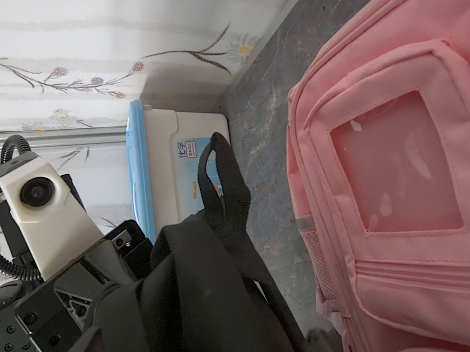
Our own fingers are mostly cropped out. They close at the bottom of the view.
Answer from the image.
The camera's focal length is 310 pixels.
In the pointing direction, the distance still to close between the jaws and the pink backpack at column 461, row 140 is 8.4 cm.
Relative to the end effector, the pink backpack falls on the right.
From the wrist cam's viewpoint, getting the tool on the pink backpack means going up.
